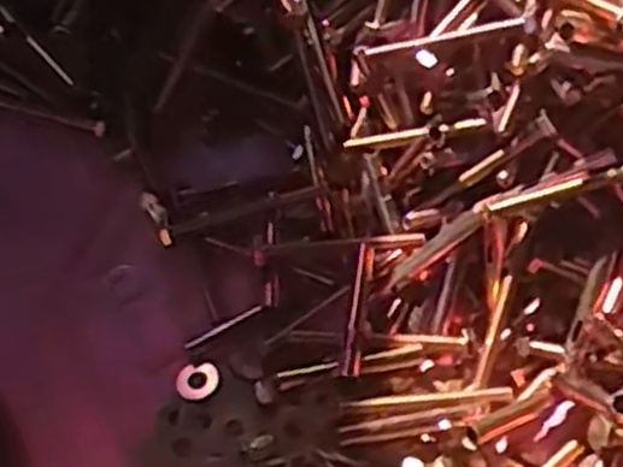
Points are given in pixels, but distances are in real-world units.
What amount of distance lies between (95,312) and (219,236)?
0.086 m

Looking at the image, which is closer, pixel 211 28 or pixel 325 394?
pixel 325 394

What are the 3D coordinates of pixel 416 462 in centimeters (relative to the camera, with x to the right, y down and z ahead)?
(5.5, 12.0, 45.5)

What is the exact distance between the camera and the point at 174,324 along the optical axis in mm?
507

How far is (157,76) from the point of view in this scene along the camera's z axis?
567 mm

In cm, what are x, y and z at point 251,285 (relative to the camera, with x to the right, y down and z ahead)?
(-3.5, 3.1, 50.7)

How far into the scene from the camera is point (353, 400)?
47.2cm

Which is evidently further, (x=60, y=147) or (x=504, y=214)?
(x=60, y=147)

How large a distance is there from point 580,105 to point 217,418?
0.878ft

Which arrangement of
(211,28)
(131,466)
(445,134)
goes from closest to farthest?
(131,466) < (445,134) < (211,28)

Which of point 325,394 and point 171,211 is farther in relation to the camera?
point 171,211

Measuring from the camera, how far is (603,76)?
1.553 ft

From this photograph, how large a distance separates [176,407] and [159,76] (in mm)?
218

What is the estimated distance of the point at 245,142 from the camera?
1.898 feet

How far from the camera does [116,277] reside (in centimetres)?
53.1

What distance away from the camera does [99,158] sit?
562 mm

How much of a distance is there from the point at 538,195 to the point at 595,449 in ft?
0.454

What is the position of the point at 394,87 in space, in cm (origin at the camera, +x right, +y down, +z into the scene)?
(5.1, -9.0, 53.7)

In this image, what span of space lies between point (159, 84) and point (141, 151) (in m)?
0.045

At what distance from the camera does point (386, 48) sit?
51.9 centimetres

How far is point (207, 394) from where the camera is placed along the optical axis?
485 millimetres

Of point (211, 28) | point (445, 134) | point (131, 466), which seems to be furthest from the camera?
point (211, 28)

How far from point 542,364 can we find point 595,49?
17.7 cm
